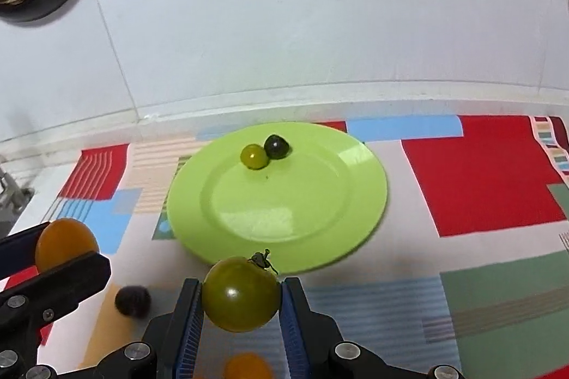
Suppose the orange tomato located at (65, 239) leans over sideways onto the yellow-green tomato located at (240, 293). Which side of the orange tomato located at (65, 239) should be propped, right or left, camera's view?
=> right
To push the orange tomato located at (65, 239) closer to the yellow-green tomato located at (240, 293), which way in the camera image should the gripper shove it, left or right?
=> right
